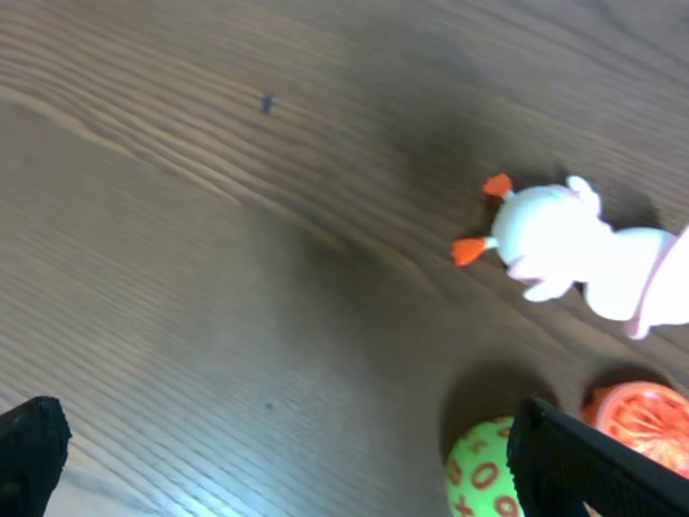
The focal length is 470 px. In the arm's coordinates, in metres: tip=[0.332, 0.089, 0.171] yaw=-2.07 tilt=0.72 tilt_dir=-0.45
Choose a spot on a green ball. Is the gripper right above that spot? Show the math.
Green ball: at (478, 483)
Where the gripper would land: (289, 399)
Gap right in the picture ≈ 0.086 m
Gap up in the picture ≈ -0.034 m
Picture right, in the arm's axes = (cos(yaw), sin(yaw)) = (cos(-2.07), sin(-2.07)) = (-0.479, -0.878)
Picture up, in the arm's axes = (-sin(yaw), cos(yaw)) = (0.878, -0.479)
Move = gap right · picture right + gap up · picture up = 0.086 · (-0.479, -0.878) + (-0.034) · (0.878, -0.479) = (-0.071, -0.059) m
Target = tip + move = (0.332, 0.089) + (-0.071, -0.059) = (0.261, 0.030) m
Distance to move = √((-0.071)² + (-0.059)²) = 0.092 m
Lined up (within 0.02 m)? 0.092 ≥ 0.02, so no
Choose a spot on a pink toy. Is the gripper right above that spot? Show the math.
Pink toy: at (650, 275)
Where the gripper would land: (289, 399)
Gap right in the picture ≈ 0.181 m
Gap up in the picture ≈ 0.062 m
Picture right, in the arm's axes = (cos(yaw), sin(yaw)) = (cos(-2.07), sin(-2.07)) = (-0.479, -0.878)
Picture up, in the arm's axes = (-sin(yaw), cos(yaw)) = (0.878, -0.479)
Move = gap right · picture right + gap up · picture up = 0.181 · (-0.479, -0.878) + 0.062 · (0.878, -0.479) = (-0.032, -0.189) m
Target = tip + move = (0.332, 0.089) + (-0.032, -0.189) = (0.300, -0.100) m
Distance to move = √((-0.032)² + (-0.189)²) = 0.192 m
Lined up (within 0.02 m)? 0.192 ≥ 0.02, so no
